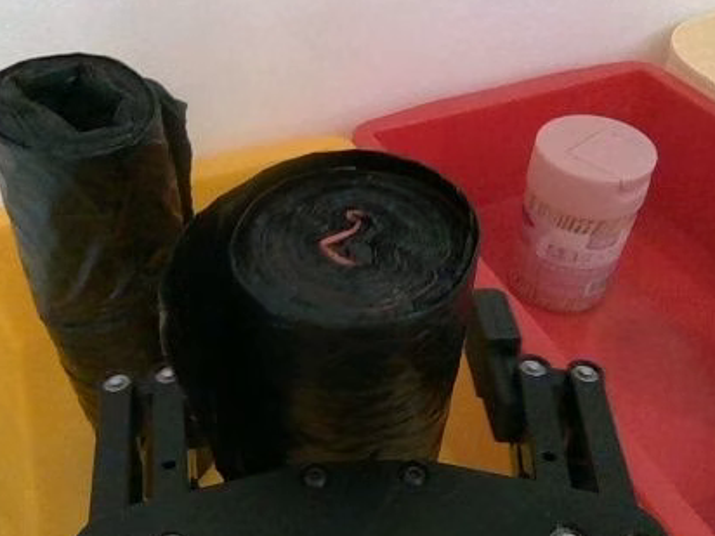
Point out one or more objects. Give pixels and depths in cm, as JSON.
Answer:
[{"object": "garbage bag", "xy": [320, 257], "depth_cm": 11.7}]

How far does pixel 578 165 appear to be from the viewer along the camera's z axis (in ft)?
0.94

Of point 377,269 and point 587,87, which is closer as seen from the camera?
point 377,269

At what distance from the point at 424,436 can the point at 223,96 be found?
0.632 ft

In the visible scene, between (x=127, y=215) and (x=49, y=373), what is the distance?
5.95 inches

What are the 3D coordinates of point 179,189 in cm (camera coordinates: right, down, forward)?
(-4.9, -2.2, 18.7)

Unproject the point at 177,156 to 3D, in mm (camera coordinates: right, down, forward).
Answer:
(-50, -31, 186)

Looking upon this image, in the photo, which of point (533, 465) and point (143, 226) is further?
point (143, 226)

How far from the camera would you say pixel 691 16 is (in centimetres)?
41.4

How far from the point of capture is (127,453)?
135 millimetres

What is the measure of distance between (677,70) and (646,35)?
0.04m

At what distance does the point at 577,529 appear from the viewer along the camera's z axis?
11.0 cm

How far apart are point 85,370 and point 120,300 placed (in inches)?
1.29

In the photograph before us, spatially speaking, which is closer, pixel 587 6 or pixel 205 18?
pixel 205 18

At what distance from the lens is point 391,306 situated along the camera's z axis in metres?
0.11

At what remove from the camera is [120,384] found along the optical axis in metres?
0.15

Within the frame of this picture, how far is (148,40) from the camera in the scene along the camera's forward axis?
0.855ft

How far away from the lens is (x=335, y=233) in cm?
13.6
